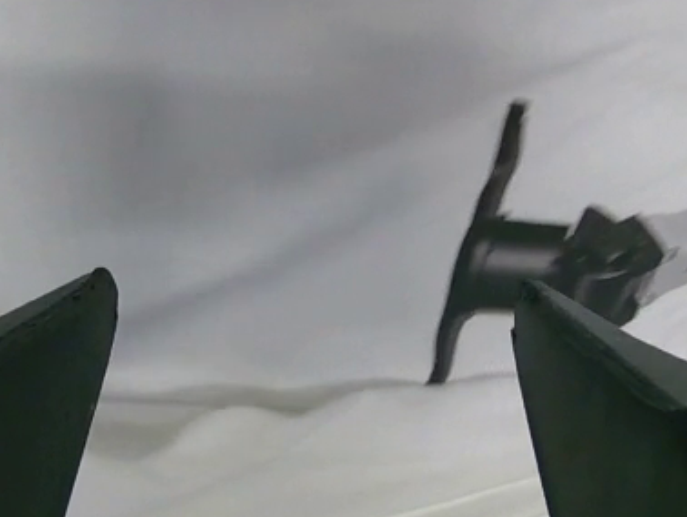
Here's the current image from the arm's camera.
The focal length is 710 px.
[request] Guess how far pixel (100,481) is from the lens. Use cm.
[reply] Pixel (100,481) sits about 24.2 centimetres away.
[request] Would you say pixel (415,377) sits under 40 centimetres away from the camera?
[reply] Yes.
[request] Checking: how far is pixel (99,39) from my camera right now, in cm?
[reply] I'd estimate 16.7 centimetres.
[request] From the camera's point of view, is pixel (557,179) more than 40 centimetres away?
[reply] No.
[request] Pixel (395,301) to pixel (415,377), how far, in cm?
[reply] Estimated: 4.0 centimetres.
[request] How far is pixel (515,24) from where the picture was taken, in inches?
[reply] 8.1 inches or so.
